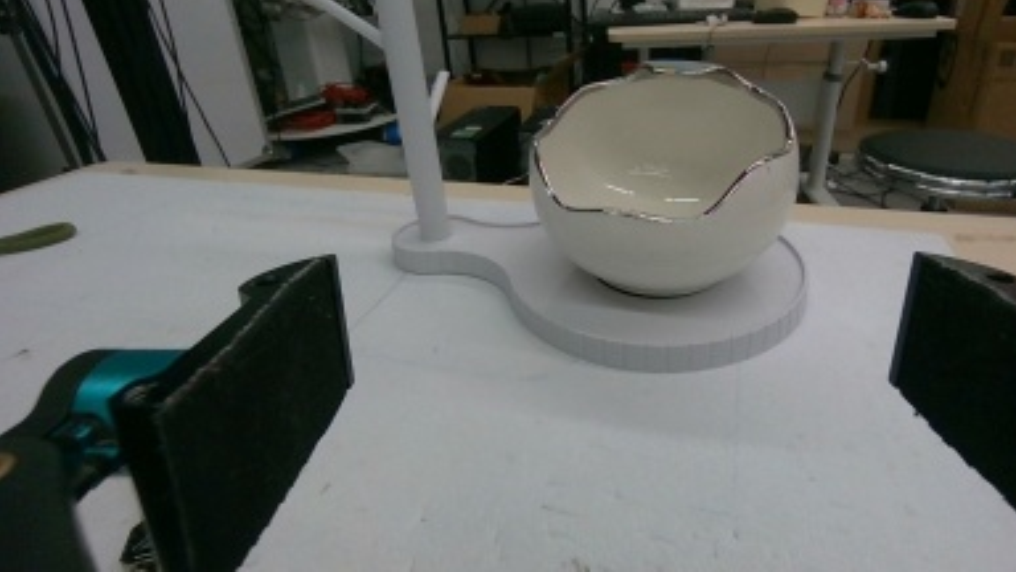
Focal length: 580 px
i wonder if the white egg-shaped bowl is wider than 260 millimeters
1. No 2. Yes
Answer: 1.
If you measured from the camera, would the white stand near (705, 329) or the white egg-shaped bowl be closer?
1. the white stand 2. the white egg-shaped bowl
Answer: 1.
